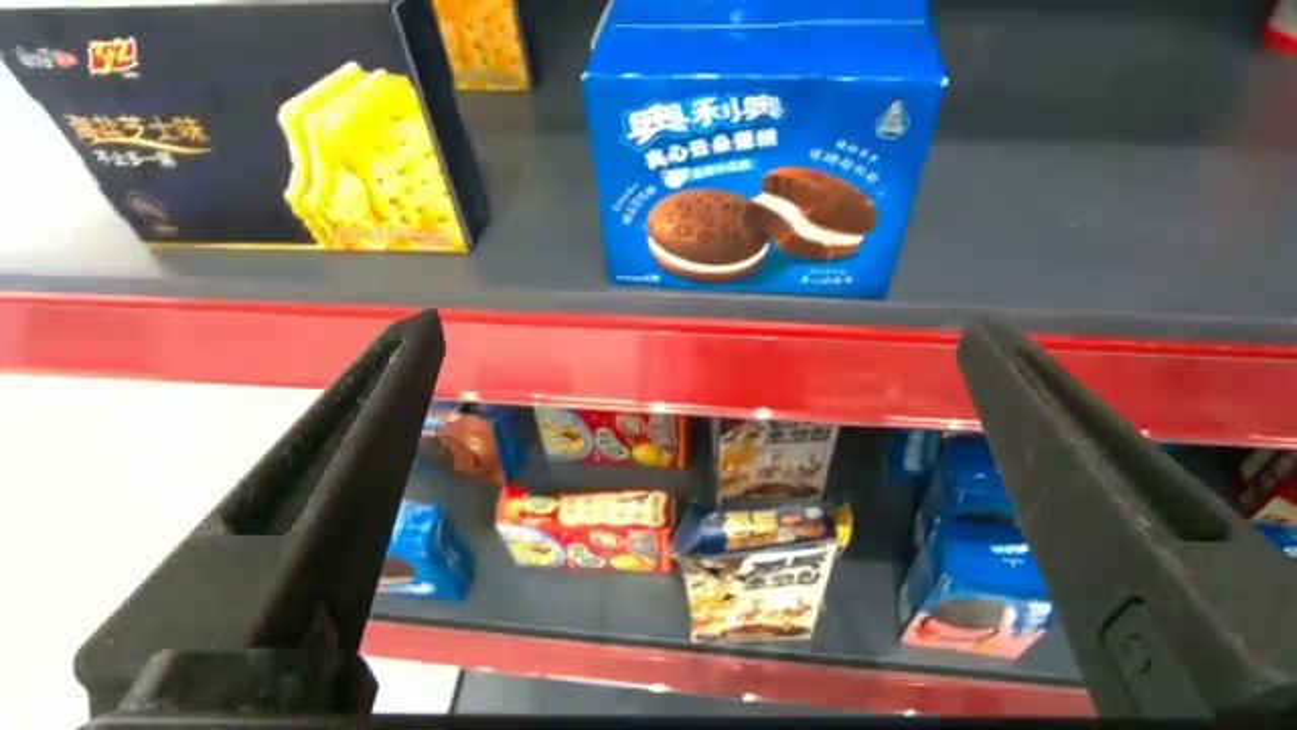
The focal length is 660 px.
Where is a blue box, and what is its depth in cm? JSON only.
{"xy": [763, 100], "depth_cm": 20.6}
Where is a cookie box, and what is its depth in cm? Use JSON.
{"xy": [600, 530], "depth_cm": 57.4}
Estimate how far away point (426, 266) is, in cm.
29.0
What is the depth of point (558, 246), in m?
0.29
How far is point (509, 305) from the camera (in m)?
0.28
